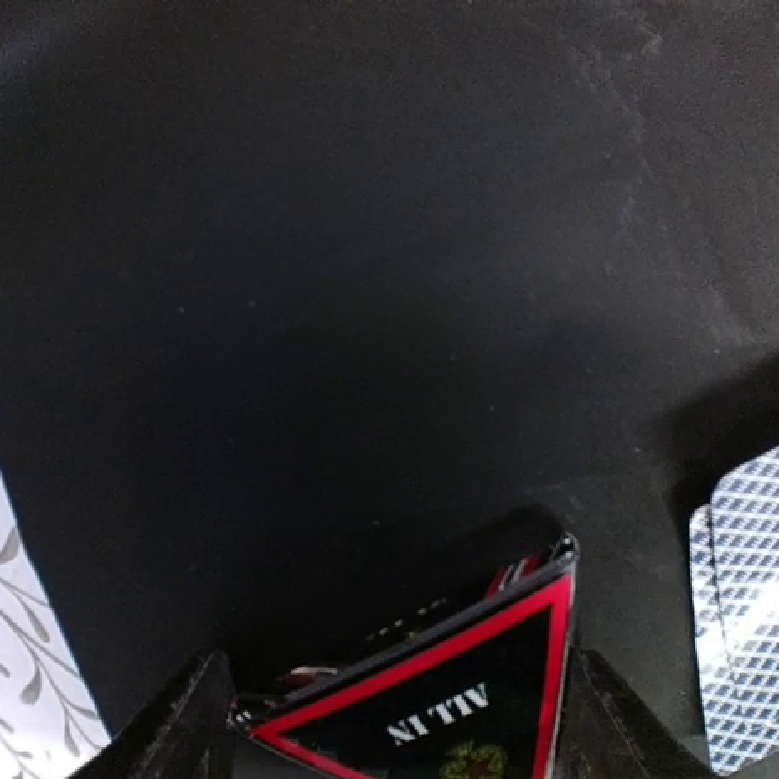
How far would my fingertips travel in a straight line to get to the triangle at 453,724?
~1.4cm.
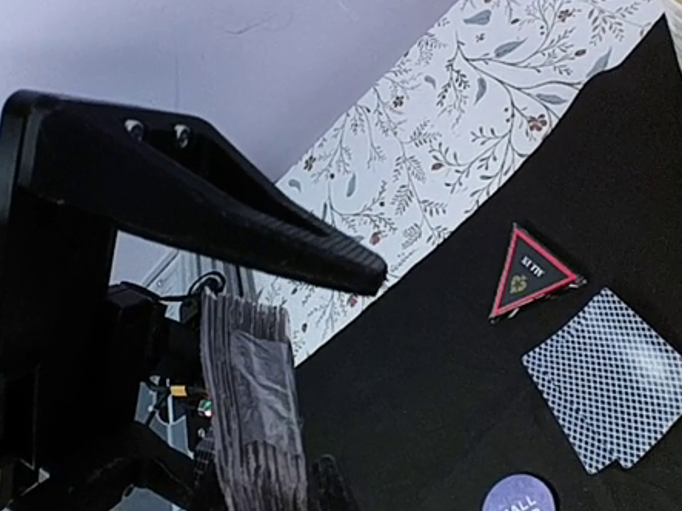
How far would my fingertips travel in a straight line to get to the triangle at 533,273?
~26.5cm.
